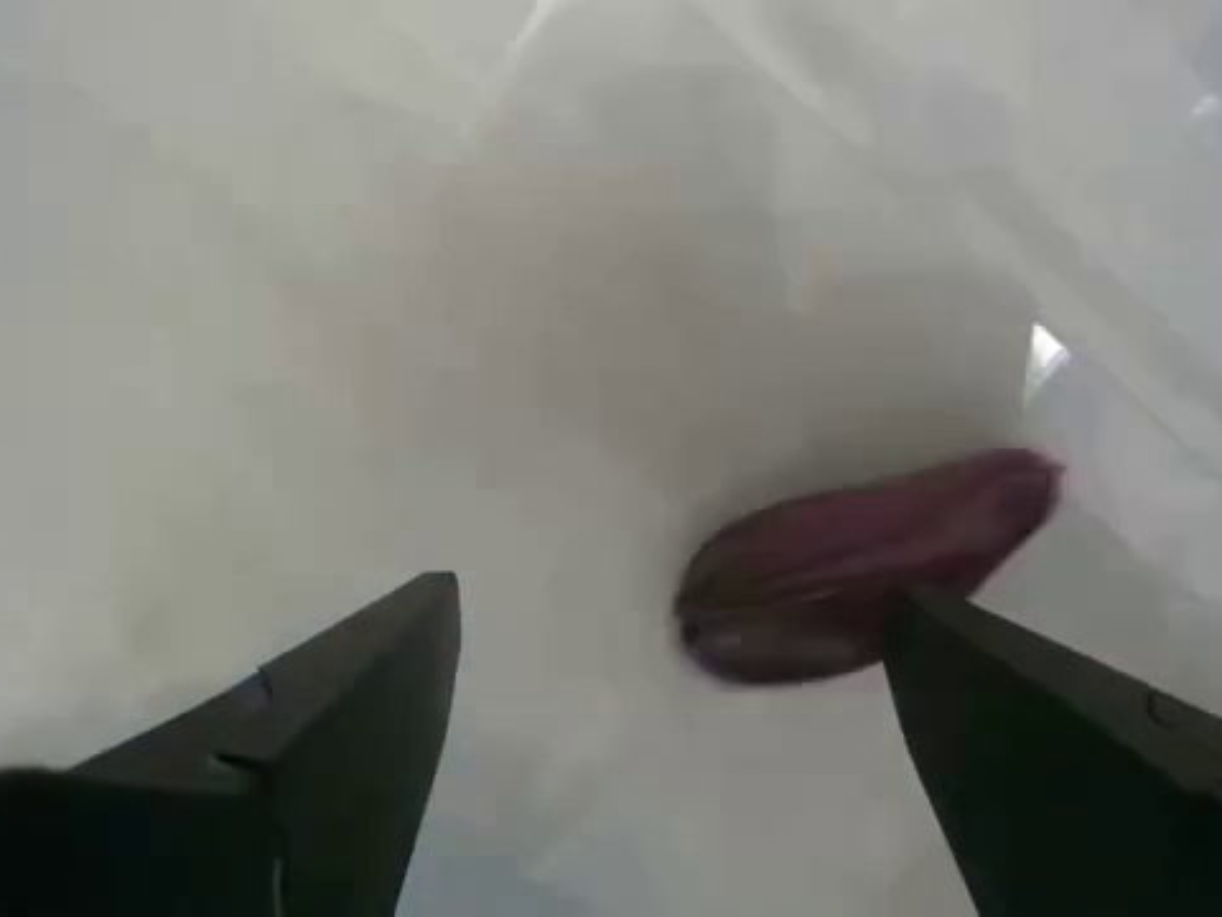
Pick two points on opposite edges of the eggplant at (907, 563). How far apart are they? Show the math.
Real size ~ 5.7 cm
Endpoints: (678, 621), (1031, 533)
Size in the image = sqrt((1031 - 678)**2 + (621 - 533)**2) = 364 px
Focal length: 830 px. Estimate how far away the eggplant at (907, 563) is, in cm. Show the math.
Distance = focal length * real size / size in the image = 830 * 5.7 / 364 = 13.0 cm
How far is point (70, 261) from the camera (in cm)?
13.1
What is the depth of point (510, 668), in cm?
15.0
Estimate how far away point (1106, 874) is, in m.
0.07
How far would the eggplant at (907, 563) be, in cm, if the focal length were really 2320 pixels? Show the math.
Distance = focal length * real size / size in the image = 2320 * 5.7 / 364 = 36.3 cm
